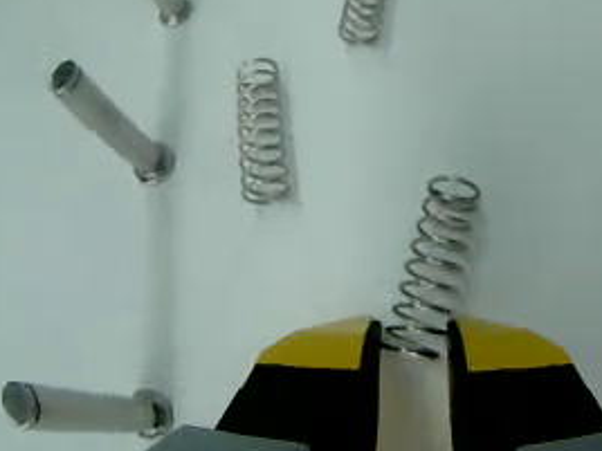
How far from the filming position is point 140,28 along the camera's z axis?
215mm

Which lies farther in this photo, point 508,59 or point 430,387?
point 508,59

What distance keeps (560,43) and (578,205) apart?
65 mm

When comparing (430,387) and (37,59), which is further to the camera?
(37,59)

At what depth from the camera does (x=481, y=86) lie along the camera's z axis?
0.492 ft

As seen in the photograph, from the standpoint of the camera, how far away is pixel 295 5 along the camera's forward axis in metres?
0.189

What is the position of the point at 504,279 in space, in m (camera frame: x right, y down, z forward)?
(0.057, 0.017, 0.128)

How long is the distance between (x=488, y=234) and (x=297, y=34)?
110 mm

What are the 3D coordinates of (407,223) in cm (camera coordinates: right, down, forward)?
(3.2, 0.0, 14.3)

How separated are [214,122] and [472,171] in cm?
9.8

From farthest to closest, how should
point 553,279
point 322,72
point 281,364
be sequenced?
point 322,72 > point 553,279 > point 281,364

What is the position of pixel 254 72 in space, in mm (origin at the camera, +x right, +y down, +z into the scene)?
(-19, -59, 180)

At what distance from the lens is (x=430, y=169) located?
14.6 centimetres

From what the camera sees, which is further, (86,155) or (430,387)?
(86,155)

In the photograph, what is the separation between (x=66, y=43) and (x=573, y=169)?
255 millimetres

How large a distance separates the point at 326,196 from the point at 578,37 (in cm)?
11.0

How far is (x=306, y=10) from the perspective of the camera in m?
0.186

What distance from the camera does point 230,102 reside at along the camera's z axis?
180 mm

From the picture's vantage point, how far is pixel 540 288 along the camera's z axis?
124mm

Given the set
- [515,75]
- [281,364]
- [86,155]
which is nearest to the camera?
[281,364]

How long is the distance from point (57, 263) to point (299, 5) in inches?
5.92

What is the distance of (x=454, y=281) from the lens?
13.2cm

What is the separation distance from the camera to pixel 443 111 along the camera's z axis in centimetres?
15.2
